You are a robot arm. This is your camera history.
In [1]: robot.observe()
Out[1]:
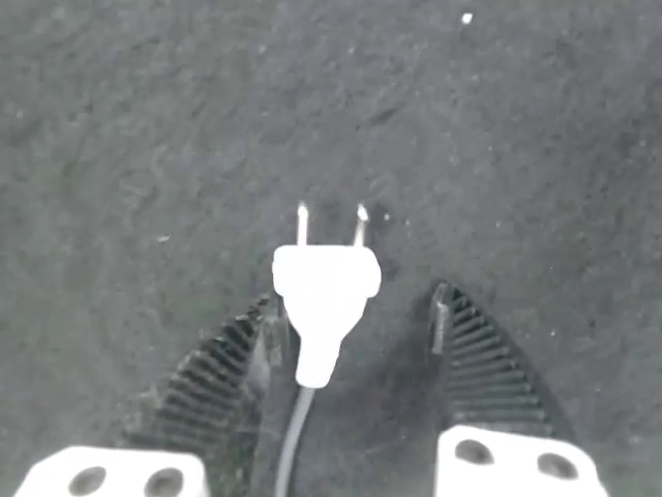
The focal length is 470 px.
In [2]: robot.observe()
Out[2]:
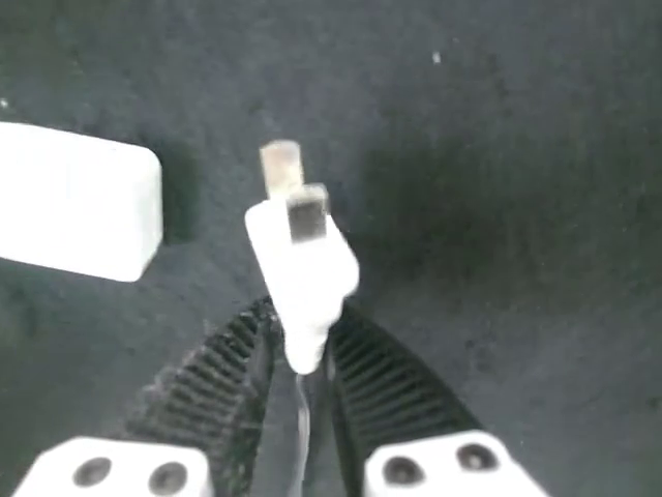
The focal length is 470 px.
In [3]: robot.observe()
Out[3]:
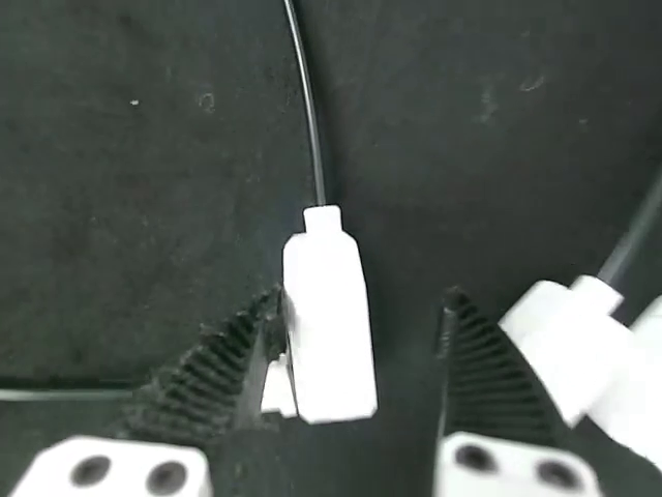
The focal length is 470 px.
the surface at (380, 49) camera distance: 12.9 centimetres
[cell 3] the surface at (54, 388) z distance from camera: 14.1 centimetres
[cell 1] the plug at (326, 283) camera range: 11.1 centimetres
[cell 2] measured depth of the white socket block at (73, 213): 11.1 centimetres
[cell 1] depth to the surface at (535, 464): 7.2 centimetres
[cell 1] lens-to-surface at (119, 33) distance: 9.6 centimetres
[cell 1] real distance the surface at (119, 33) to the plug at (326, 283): 6.9 centimetres
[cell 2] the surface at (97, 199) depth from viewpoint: 10.9 centimetres
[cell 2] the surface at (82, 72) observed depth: 11.1 centimetres
